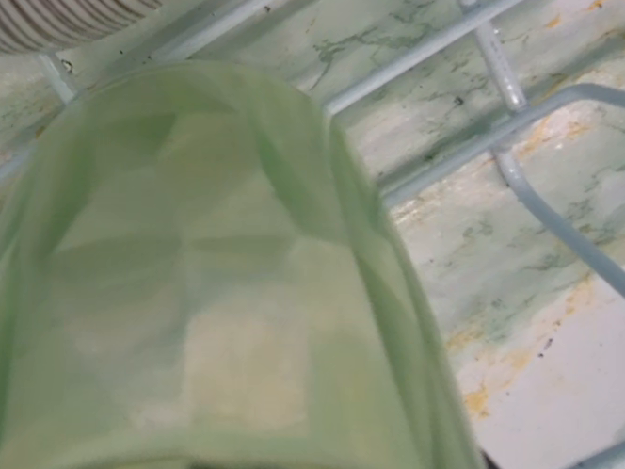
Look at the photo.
Tell me how far into the scene the spot at column 385, row 118 sits, measured from the camera. (in meters) -> 0.163
How far back from the lens is the spot at column 608, row 386 (meters)? -> 0.208
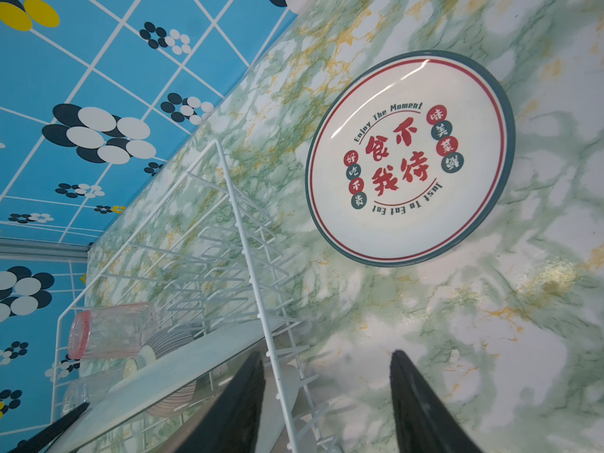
Tell me how far into the scene the spot at column 600, row 308 sits, measured from the camera. (in meters) -> 0.153
How far back from the lens is the spot at column 376, row 314 (meters)? -> 0.249
